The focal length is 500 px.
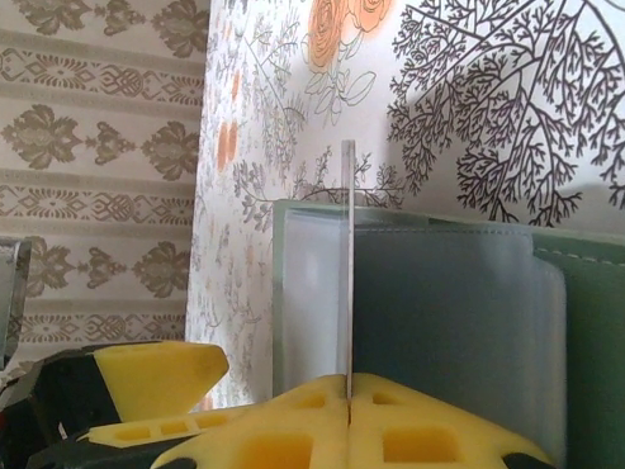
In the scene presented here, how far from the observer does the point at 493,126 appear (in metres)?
0.093

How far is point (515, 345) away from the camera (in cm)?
8.1

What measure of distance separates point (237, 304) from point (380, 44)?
0.658ft

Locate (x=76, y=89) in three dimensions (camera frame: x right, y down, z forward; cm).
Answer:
(-25.4, -15.7, 53.9)

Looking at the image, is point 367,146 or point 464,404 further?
point 367,146

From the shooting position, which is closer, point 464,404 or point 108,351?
point 464,404

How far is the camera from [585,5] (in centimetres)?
7.3

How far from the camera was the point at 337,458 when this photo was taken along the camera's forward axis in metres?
0.064

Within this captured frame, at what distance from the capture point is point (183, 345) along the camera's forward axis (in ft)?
0.875

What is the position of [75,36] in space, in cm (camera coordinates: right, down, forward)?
(-25.3, -21.2, 53.0)

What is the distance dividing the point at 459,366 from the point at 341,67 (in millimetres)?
111

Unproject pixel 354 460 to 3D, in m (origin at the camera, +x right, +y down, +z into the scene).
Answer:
(0.005, 0.028, 0.063)

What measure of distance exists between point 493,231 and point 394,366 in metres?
0.042

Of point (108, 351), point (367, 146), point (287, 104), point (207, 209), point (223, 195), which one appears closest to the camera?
point (367, 146)

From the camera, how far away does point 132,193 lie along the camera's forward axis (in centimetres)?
57.7

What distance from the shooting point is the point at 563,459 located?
72 millimetres

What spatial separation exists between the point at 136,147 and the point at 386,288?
51.7 centimetres

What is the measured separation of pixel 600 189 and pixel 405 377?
2.29 inches

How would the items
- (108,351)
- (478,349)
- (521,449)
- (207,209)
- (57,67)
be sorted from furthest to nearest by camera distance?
(57,67) > (207,209) > (108,351) > (478,349) > (521,449)

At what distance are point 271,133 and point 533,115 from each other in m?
0.177

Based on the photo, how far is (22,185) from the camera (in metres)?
0.538

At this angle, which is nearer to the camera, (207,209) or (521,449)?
(521,449)

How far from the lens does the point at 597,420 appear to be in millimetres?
69
